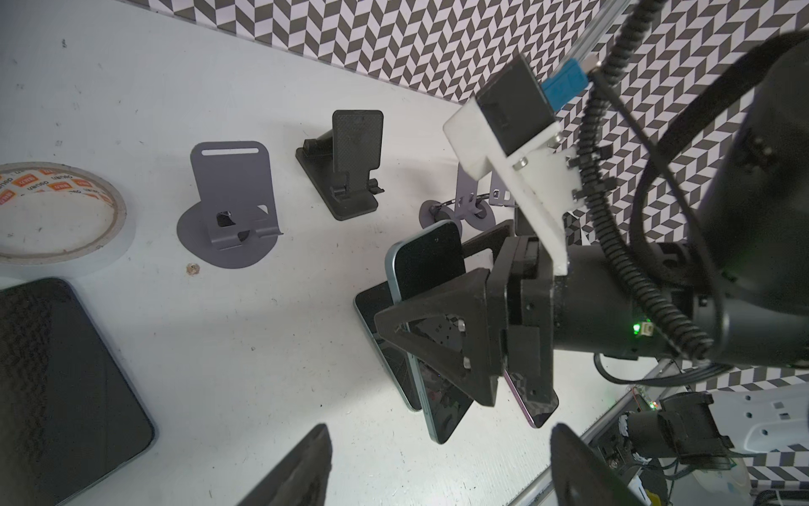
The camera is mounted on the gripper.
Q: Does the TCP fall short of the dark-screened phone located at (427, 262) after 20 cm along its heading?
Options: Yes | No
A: No
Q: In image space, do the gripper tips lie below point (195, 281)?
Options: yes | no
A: yes
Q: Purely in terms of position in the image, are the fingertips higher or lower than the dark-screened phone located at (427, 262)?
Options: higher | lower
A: lower
